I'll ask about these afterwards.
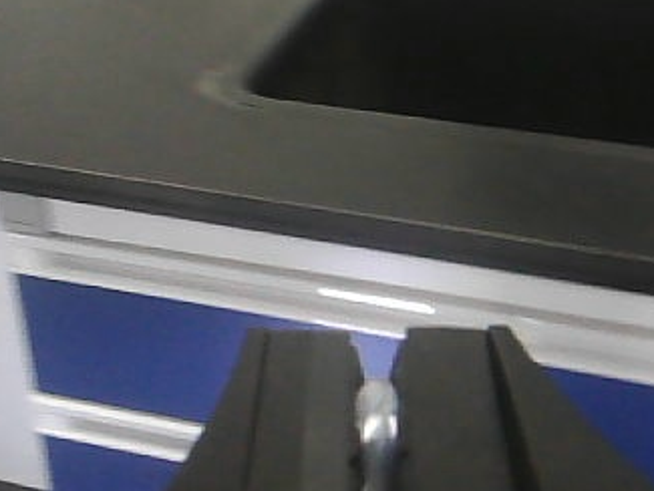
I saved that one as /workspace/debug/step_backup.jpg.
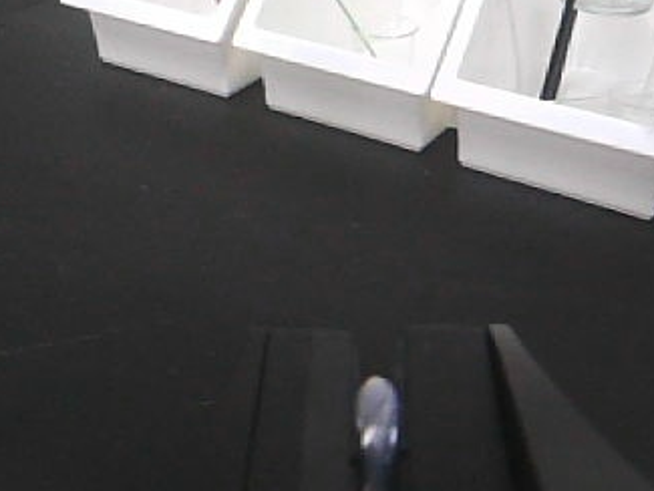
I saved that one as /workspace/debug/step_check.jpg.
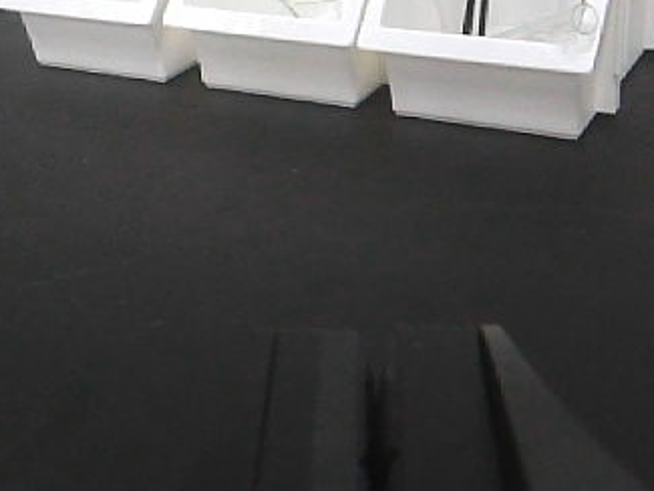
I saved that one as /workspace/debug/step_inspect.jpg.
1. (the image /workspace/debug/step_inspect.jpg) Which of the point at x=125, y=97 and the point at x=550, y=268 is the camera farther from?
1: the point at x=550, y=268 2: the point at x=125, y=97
2
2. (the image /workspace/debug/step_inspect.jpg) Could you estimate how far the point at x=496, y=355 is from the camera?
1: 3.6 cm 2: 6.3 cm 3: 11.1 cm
3
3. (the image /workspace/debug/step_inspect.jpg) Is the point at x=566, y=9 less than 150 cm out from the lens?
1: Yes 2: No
1
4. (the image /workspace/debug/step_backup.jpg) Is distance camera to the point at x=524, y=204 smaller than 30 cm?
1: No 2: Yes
1
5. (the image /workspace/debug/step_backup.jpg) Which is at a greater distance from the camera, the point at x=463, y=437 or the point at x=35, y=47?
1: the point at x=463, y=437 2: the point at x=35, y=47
2
